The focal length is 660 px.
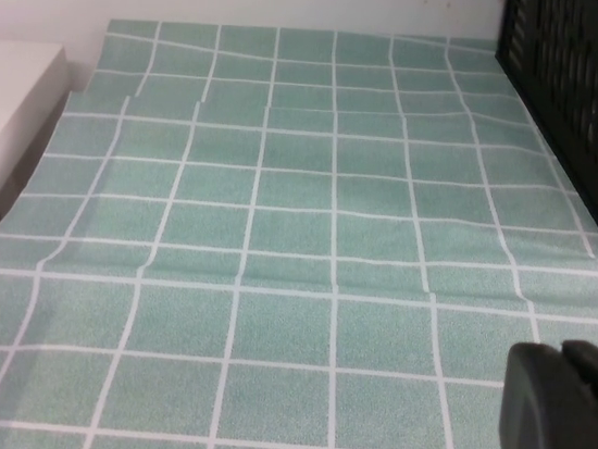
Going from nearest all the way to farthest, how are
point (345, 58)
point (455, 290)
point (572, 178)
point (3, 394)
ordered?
point (3, 394) → point (455, 290) → point (572, 178) → point (345, 58)

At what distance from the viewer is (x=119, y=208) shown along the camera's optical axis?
15.32 inches

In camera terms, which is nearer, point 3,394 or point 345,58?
point 3,394

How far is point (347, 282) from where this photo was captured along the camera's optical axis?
0.349m

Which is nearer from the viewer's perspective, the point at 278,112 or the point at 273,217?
the point at 273,217

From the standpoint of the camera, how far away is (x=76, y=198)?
0.394 metres

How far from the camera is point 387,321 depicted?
326 mm

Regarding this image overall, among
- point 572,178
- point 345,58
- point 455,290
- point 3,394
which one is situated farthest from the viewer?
point 345,58

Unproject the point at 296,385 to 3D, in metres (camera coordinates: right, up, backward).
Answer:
(-0.001, -0.071, -0.294)

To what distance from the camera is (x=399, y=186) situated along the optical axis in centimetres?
41.9

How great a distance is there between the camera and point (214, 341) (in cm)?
31.0

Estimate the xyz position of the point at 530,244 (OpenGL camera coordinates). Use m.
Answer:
(0.132, -0.011, -0.380)

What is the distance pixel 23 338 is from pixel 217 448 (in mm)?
107

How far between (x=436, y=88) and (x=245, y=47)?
0.535 feet

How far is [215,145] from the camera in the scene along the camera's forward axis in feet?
1.470

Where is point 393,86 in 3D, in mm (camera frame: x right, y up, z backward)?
(75, 110, -526)

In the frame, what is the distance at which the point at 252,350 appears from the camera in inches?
12.11

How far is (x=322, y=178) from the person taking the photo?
0.423 metres

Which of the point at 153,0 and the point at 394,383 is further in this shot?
the point at 153,0

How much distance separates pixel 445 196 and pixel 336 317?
130mm

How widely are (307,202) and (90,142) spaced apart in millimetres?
154

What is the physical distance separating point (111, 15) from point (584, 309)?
1.461ft

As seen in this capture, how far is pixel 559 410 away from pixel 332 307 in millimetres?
243
